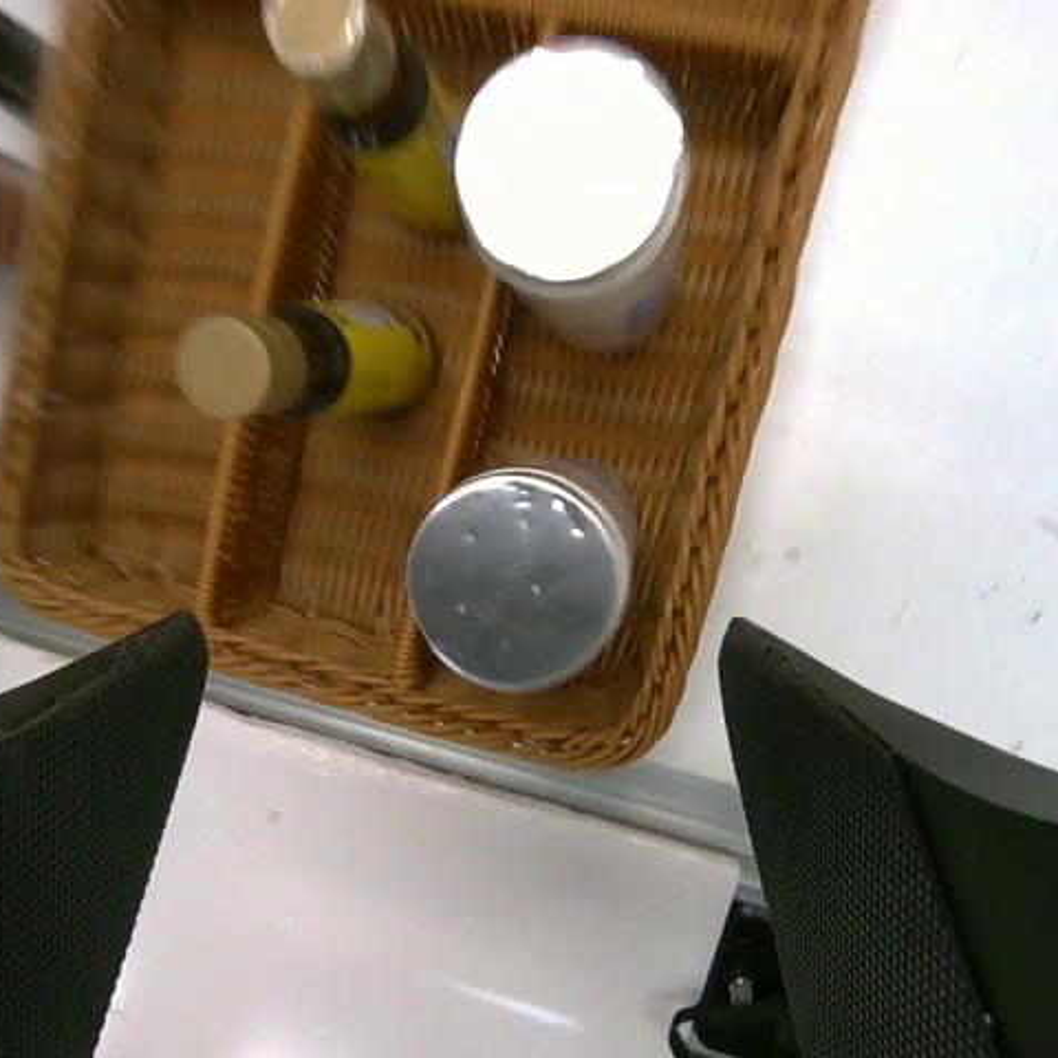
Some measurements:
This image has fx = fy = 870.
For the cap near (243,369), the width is 2.5 cm.
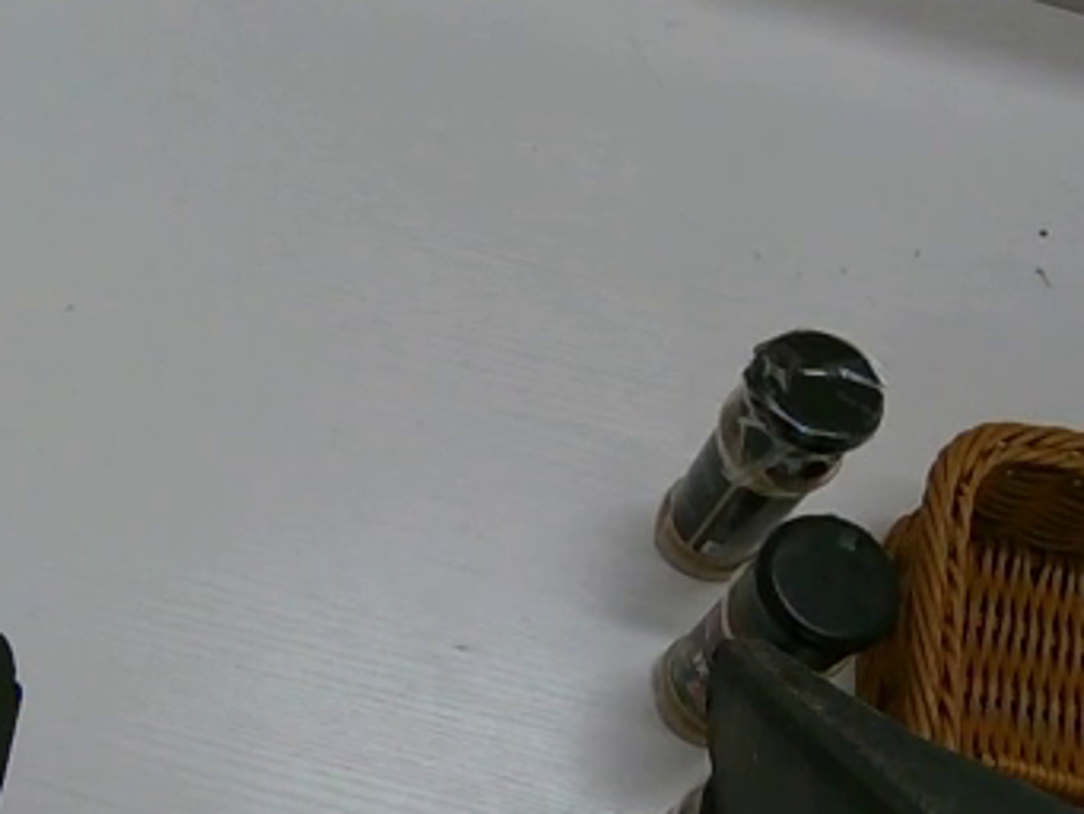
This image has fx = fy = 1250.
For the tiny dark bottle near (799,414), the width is 3.5 cm.
